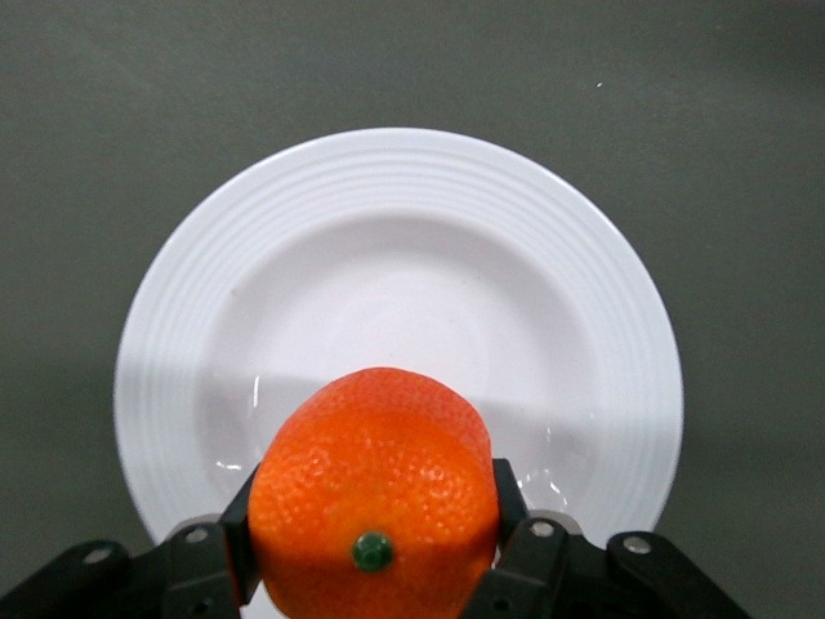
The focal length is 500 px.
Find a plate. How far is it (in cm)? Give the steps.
Pixel: (428, 252)
Opposite edges: (124, 333), (673, 338)
Span in pixels = sqrt((673 - 124)^2 + (338 - 333)^2) = 549 px
Real span ≈ 21.5 cm
Depth = focal length * real span / span in pixels = 500 * 21.5 / 549 = 19.6 cm
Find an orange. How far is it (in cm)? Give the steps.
Pixel: (374, 506)
Opposite edges: (252, 493), (495, 493)
Span in pixels = 495 - 252 = 243 px
Real span ≈ 5.8 cm
Depth = focal length * real span / span in pixels = 500 * 5.8 / 243 = 11.9 cm
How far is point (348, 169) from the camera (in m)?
0.19
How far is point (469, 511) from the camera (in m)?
0.12
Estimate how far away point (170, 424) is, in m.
0.20
